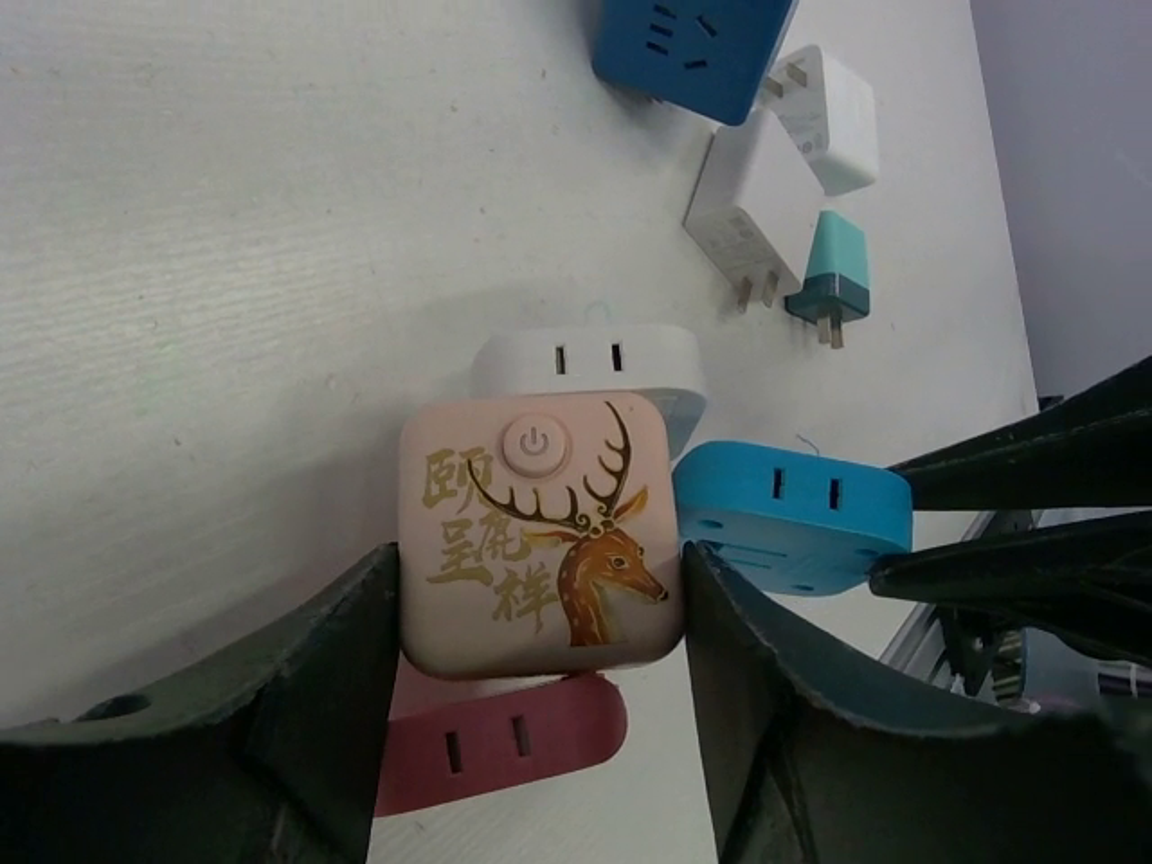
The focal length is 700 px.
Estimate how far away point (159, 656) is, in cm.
14.5
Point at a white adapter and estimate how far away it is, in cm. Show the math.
Position in the image: (650, 360)
Edges: (492, 337), (704, 400)
Size in pixels = √((704 − 492)² + (400 − 337)²) = 221 px
Physical size ≈ 5.1 cm
Depth = focal length × physical size ÷ size in pixels = 700 × 5.1 ÷ 221 = 16.2 cm
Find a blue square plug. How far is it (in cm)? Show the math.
Position in the image: (702, 54)
Edges: (593, 63), (771, 63)
Size in pixels = 771 − 593 = 178 px
Physical size ≈ 6.3 cm
Depth = focal length × physical size ÷ size in pixels = 700 × 6.3 ÷ 178 = 24.8 cm
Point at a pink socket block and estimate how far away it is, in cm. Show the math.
Position in the image: (542, 548)
Edges: (529, 396), (545, 674)
Size in pixels = √((545 − 529)² + (674 − 396)²) = 278 px
Physical size ≈ 5.5 cm
Depth = focal length × physical size ÷ size in pixels = 700 × 5.5 ÷ 278 = 13.8 cm
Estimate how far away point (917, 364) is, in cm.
45.4
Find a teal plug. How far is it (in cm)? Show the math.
Position in the image: (834, 297)
Edges: (819, 326), (858, 229)
Size in pixels = √((858 − 819)² + (326 − 229)²) = 105 px
Physical size ≈ 5.0 cm
Depth = focal length × physical size ÷ size in pixels = 700 × 5.0 ÷ 105 = 33.3 cm
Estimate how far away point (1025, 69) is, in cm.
63.0
